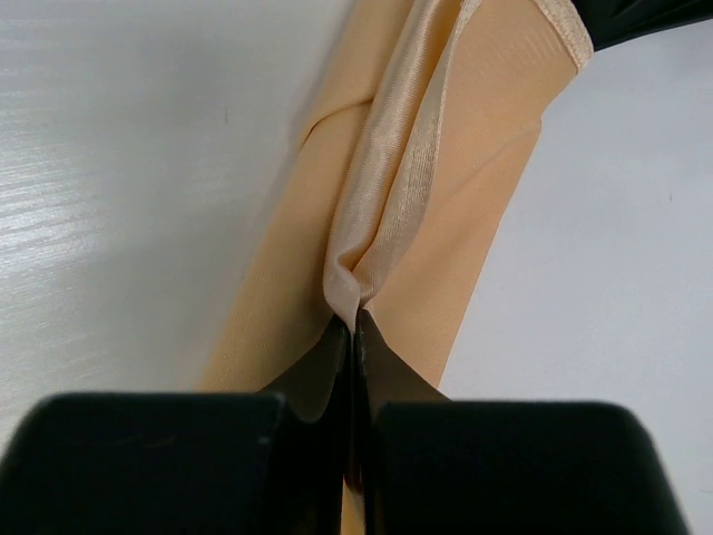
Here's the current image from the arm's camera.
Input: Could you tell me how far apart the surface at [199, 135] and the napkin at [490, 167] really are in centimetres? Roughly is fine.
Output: 11 cm.
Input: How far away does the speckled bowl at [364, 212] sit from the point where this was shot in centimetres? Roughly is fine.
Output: Speckled bowl not visible.
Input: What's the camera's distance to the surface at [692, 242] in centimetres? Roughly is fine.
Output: 26 cm.
